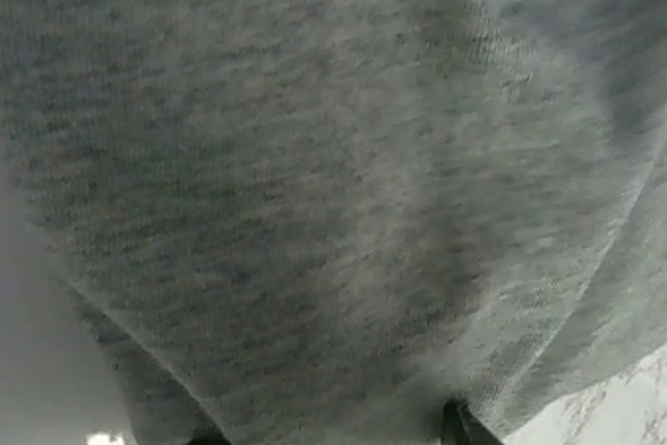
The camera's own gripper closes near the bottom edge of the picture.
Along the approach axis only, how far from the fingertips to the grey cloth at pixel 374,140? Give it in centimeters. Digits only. 1.8
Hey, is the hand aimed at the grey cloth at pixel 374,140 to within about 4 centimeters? Nope.
